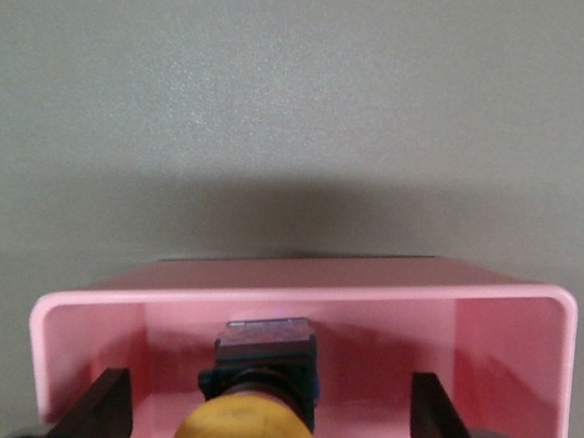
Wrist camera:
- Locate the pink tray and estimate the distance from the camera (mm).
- (305, 296), 128 millimetres
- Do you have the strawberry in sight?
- No.
